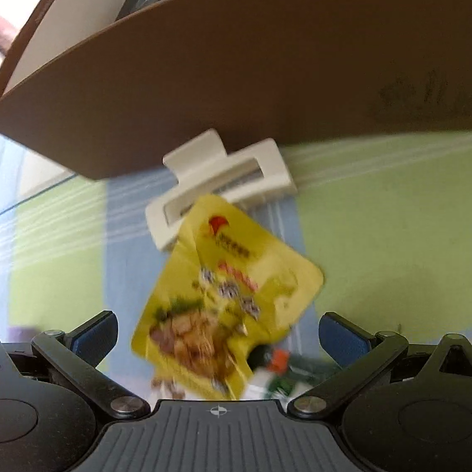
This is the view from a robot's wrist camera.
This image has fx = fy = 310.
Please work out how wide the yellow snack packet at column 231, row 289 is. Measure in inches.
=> 2.8 in.
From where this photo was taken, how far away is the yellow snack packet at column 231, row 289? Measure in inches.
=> 6.5 in.
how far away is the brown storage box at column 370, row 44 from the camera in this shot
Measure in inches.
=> 3.6 in.
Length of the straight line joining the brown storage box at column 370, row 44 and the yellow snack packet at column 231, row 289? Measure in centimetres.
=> 13.5 cm.
